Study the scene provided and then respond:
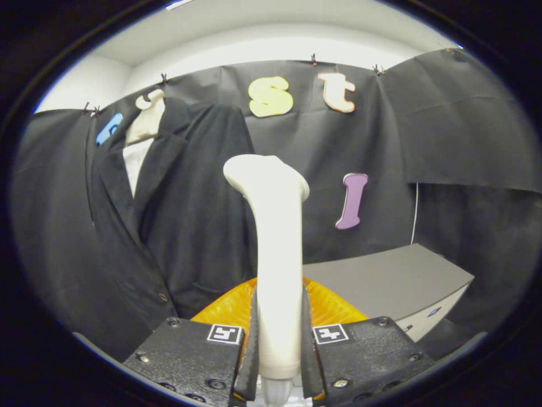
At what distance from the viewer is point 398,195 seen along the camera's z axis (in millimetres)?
770

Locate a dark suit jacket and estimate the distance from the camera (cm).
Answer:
(180, 226), 29.7 cm

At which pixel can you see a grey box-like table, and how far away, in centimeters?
(396, 277), 37.4 centimeters

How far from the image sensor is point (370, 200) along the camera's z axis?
0.810 metres

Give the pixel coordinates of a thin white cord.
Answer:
(415, 216)

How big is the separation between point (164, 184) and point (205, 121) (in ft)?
0.510

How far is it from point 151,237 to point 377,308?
48.4 centimetres

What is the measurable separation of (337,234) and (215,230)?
68.9cm

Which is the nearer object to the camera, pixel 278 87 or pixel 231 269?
pixel 231 269

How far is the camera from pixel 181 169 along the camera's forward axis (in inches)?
11.58

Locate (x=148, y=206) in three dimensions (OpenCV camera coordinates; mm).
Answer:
(-220, 4, 279)

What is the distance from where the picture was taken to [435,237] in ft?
2.070

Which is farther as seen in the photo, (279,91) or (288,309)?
(279,91)

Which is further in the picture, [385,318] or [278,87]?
[278,87]

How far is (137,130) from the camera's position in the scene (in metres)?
0.301

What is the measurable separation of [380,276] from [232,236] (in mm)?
405

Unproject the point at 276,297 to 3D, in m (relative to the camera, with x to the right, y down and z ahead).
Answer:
(0.003, 0.067, 0.102)

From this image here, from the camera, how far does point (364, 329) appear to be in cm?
5.7

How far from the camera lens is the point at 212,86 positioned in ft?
2.344

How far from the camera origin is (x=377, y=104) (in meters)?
0.710

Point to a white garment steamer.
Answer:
(274,237)
